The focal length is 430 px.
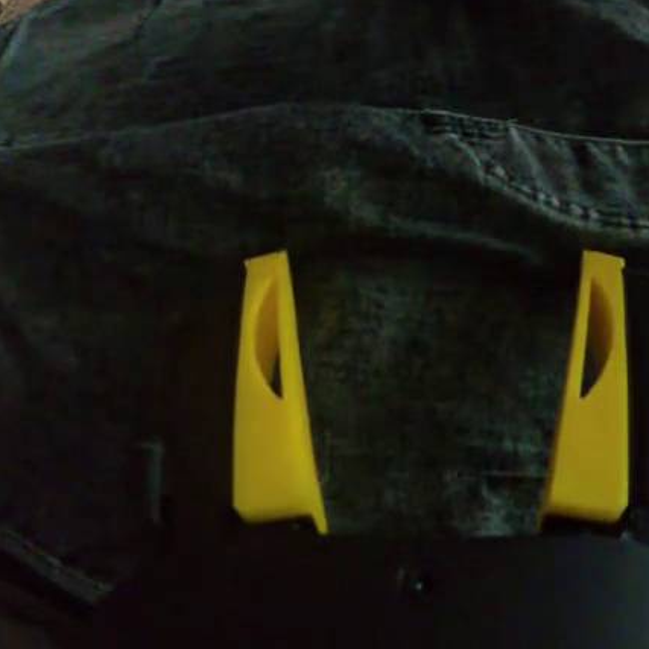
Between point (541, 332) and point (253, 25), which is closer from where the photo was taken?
point (541, 332)

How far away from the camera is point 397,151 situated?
19.5 centimetres

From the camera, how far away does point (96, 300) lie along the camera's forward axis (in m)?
0.254

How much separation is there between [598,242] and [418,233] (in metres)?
0.087

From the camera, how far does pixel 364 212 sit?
0.651 feet

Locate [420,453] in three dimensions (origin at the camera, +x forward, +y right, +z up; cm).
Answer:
(19.0, 4.1, -5.9)

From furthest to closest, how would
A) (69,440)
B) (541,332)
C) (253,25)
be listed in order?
(253,25) > (69,440) > (541,332)

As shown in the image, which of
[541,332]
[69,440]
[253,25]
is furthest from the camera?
[253,25]

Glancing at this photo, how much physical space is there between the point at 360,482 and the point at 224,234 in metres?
0.138

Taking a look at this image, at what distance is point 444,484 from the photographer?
0.184 m

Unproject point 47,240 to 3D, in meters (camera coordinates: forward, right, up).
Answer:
(0.269, -0.192, 0.048)

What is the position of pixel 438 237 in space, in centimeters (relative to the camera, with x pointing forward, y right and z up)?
(19.3, 5.2, 4.0)

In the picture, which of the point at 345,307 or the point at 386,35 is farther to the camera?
the point at 386,35

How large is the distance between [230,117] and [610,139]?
0.710 ft

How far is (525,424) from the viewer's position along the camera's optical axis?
0.180 m

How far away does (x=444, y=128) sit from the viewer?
0.653 ft

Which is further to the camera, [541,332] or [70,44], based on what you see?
[70,44]

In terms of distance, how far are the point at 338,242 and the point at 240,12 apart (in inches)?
10.83

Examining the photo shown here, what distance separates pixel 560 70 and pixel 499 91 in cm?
4.4

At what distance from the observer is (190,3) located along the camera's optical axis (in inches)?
13.81

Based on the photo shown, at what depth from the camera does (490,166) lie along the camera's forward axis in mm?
186

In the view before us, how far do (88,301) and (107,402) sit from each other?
62 mm

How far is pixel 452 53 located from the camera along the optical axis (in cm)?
24.5
